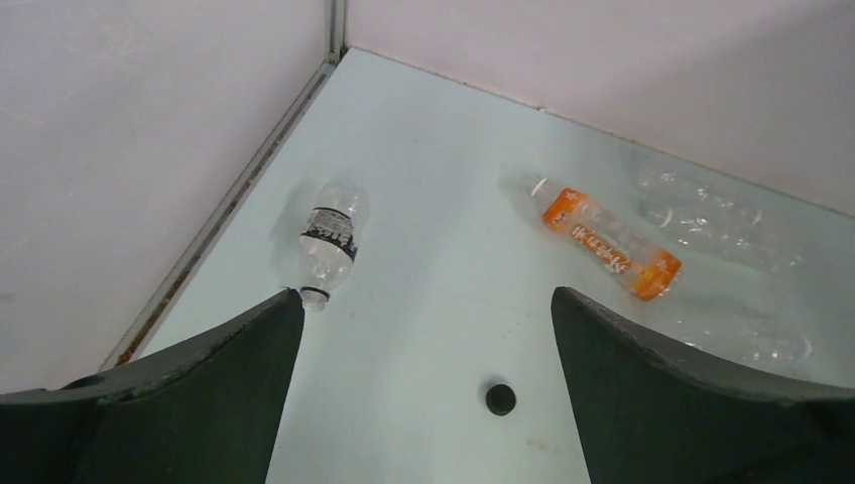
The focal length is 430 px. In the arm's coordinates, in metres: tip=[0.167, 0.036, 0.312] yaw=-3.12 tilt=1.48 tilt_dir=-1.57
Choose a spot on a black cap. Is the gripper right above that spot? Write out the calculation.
Black cap: pixel (500, 398)
Where the gripper would land: (366, 447)
Offset right in the picture ≈ 0.134 m
Offset up in the picture ≈ 0.049 m
Picture right, in the arm's axes = (cos(yaw), sin(yaw)) = (cos(-3.12), sin(-3.12)) = (-1.000, -0.022)
Picture up, in the arm's axes = (-sin(yaw), cos(yaw)) = (0.022, -1.000)
Move = offset right · picture right + offset up · picture up = 0.134 · (-1.000, -0.022) + 0.049 · (0.022, -1.000) = (-0.133, -0.052) m
Goal = tip + move = (0.167, 0.036) + (-0.133, -0.052) = (0.034, -0.016) m
Length of the move = √((-0.133)² + (-0.052)²) = 0.143 m
Lined up (within 0.02 m)? 0.143 ≥ 0.02, so no
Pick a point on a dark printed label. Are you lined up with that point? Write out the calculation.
Dark printed label: pixel (331, 224)
Where the gripper would land: (366, 447)
Offset right in the picture ≈ -0.056 m
Offset up in the picture ≈ 0.207 m
Picture right, in the arm's axes = (cos(yaw), sin(yaw)) = (cos(-3.12), sin(-3.12)) = (-1.000, -0.022)
Picture up, in the arm's axes = (-sin(yaw), cos(yaw)) = (0.022, -1.000)
Move = offset right · picture right + offset up · picture up = -0.056 · (-1.000, -0.022) + 0.207 · (0.022, -1.000) = (0.061, -0.206) m
Goal = tip + move = (0.167, 0.036) + (0.061, -0.206) = (0.228, -0.170) m
Length of the move = √(0.061² + (-0.206)²) = 0.215 m
Lined up (within 0.02 m)? 0.215 ≥ 0.02, so no
